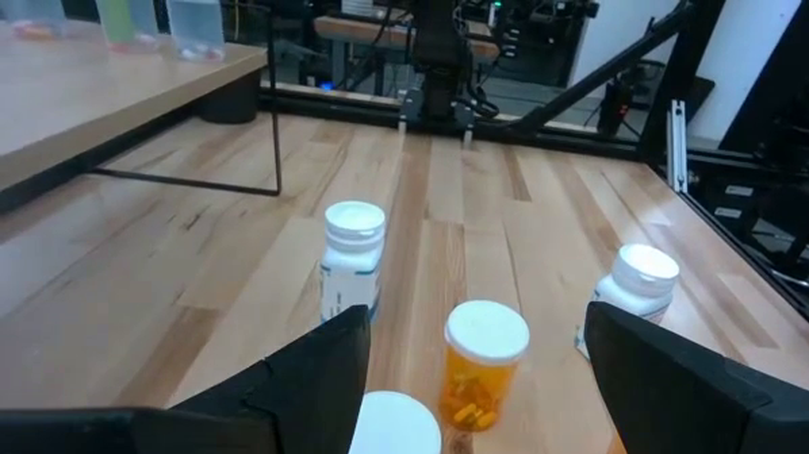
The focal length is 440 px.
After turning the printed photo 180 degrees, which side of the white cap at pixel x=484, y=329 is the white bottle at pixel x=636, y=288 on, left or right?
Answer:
left
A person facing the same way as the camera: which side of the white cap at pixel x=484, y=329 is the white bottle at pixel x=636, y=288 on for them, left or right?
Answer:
right
